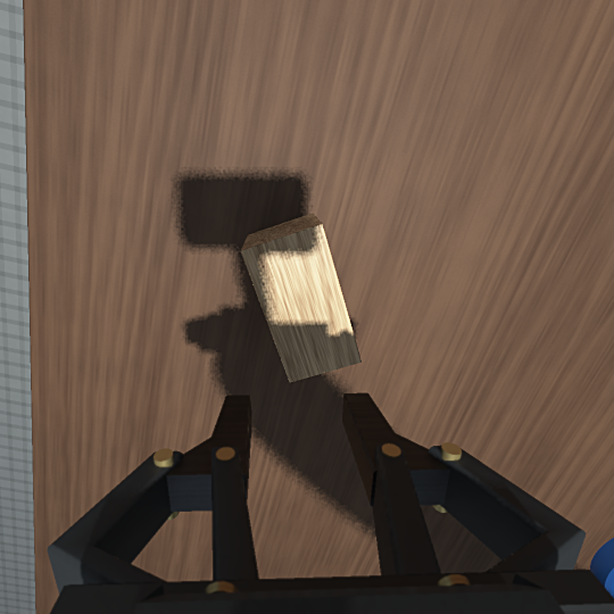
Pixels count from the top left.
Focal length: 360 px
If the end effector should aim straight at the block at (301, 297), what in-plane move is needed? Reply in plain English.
0.4 inches to the right and 0.5 inches up, then it's aligned.
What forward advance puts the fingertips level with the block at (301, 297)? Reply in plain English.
Around 3.5 inches to go.
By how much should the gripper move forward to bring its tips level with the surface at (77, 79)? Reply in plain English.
The surface at (77, 79): 5.6 inches.
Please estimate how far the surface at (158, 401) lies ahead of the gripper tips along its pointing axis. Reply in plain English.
Something like 5.9 inches.
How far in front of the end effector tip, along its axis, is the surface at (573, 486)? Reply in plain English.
Roughly 5.6 inches.
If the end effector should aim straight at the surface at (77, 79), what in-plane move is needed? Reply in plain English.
4.7 inches to the left and 5.1 inches up, then it's aligned.
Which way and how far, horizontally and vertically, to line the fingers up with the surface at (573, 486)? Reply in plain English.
Move 10.3 inches to the right and 7.2 inches down to align with the surface at (573, 486).
